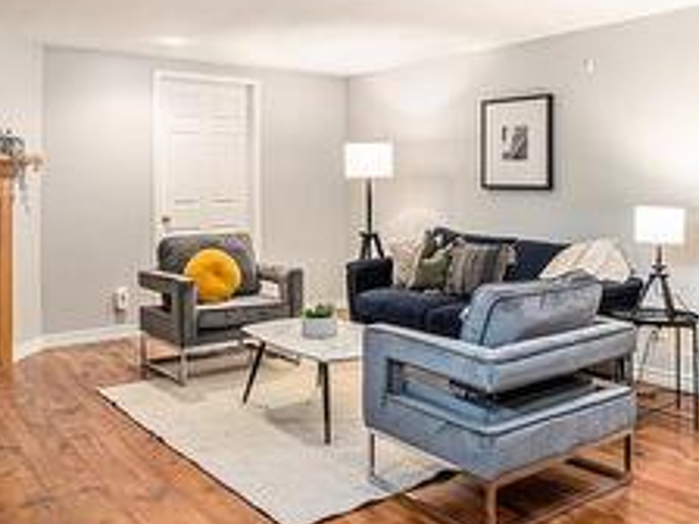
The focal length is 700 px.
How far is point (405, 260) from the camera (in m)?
5.387
